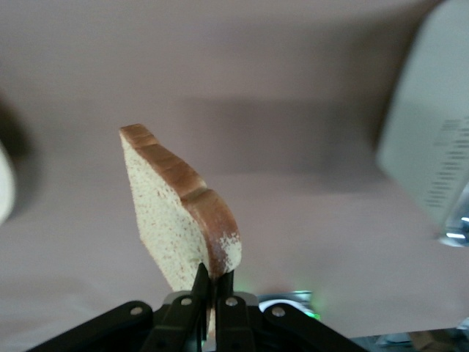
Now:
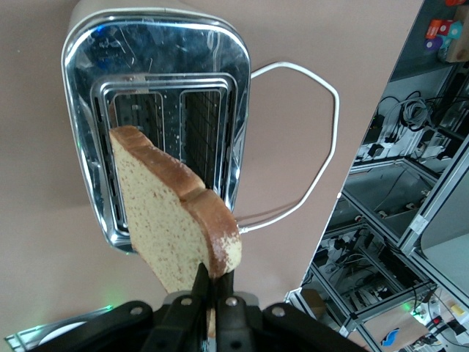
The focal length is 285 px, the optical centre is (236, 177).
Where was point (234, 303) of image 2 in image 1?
on the gripper
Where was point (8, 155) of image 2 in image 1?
[310, 141]
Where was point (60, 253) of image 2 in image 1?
[301, 233]
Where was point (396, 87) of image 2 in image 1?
out of view
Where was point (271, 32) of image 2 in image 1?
out of view
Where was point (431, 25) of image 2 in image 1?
out of view
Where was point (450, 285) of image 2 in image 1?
out of view
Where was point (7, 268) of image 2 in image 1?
[261, 239]
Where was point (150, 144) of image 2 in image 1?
moved
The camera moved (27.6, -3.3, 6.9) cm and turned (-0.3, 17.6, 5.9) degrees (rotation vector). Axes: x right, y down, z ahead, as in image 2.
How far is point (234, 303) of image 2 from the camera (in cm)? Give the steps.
Match in image 1: it moves with the camera, so can't triangulate
Depth by eye ≈ 11.5 cm
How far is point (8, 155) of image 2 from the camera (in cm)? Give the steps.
Match in image 1: (310, 141)
Lens distortion: small
Without the rotation = (310, 141) rotated by (0.3, -17.6, -5.9) degrees = (217, 138)
Shift in x = 217 - 8 = 209 px
Pixels from centre = 217 - 236 = -19 px
Depth = (focal length · move right - pixels from centre · move ahead) / shift = (285 · 27.6 - (-19) · 6.9) / 209 = (7866 - (-131.1)) / 209 = 7997.1 / 209 = 38.3 cm
